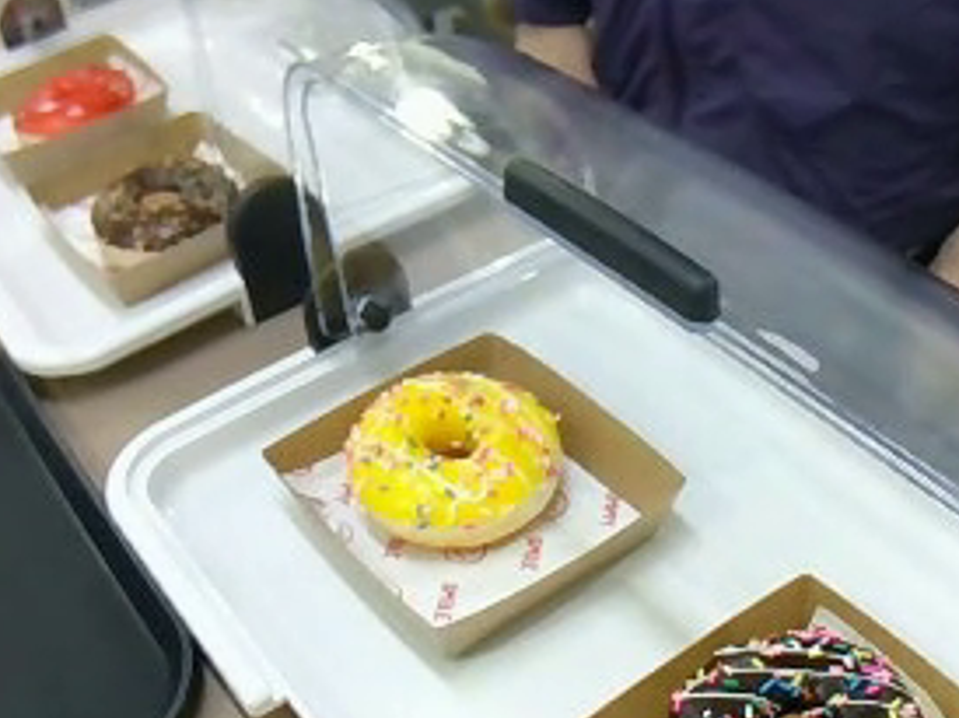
Prompt: Find the depth of the yellow donut @ (456, 450).
Response: 53.2 cm.

Prompt: how wide would u say the yellow donut @ (456, 450) is
Response: 8.6 cm.

Prompt: Along the viewing direction, how far away is the small brown cardboard tray @ (621, 485)?
Response: 53.2 cm.

